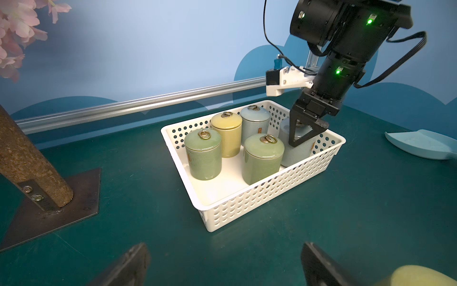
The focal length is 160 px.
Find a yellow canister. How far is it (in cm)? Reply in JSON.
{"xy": [226, 121], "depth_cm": 36.4}
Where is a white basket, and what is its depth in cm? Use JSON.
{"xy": [208, 193], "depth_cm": 32.4}
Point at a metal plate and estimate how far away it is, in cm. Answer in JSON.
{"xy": [86, 191], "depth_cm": 33.1}
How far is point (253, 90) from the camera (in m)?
0.70
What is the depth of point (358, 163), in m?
0.38
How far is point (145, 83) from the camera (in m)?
0.51
